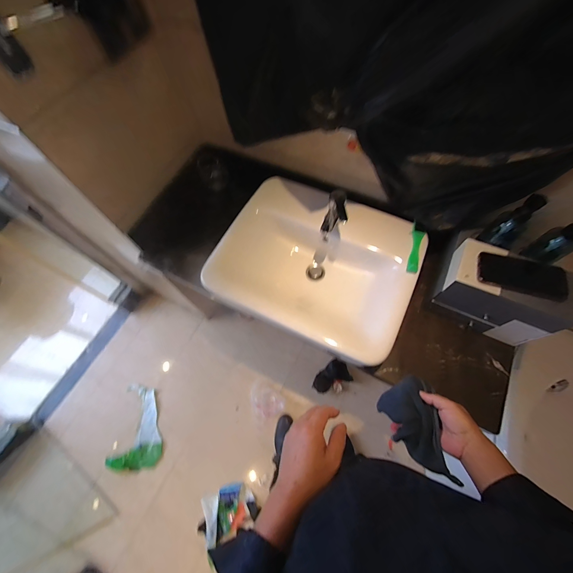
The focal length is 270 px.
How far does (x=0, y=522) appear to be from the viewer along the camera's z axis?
50.60 inches

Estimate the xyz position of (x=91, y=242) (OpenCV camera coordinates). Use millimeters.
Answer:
(-923, -205, 1265)

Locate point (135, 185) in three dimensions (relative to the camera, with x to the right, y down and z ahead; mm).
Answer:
(-466, -308, 826)

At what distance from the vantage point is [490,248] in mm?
617

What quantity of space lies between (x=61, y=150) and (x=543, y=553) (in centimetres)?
113.5

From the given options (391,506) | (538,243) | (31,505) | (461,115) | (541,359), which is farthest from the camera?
(31,505)

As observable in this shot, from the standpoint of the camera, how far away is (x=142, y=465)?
4.315ft

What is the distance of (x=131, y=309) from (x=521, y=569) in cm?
190.8

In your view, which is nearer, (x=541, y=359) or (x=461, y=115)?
(x=461, y=115)

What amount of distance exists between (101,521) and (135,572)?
0.874 ft

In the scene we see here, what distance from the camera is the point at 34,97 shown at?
0.54m

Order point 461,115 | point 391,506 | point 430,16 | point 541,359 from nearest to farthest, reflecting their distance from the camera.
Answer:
point 391,506 < point 430,16 < point 461,115 < point 541,359

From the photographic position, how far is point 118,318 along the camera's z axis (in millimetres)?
1713

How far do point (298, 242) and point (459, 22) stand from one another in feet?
1.87

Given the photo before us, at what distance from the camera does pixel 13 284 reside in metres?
2.08

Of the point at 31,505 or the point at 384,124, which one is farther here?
the point at 31,505

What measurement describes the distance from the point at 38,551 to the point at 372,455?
62.47 inches

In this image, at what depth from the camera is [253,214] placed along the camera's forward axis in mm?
817

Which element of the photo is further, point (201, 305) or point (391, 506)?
point (201, 305)

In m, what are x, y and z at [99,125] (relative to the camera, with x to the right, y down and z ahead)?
(-0.472, -0.406, 0.677)

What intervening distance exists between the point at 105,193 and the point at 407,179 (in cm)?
79.8

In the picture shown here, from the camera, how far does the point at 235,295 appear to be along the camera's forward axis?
2.539 feet

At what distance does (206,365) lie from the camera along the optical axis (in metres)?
1.50
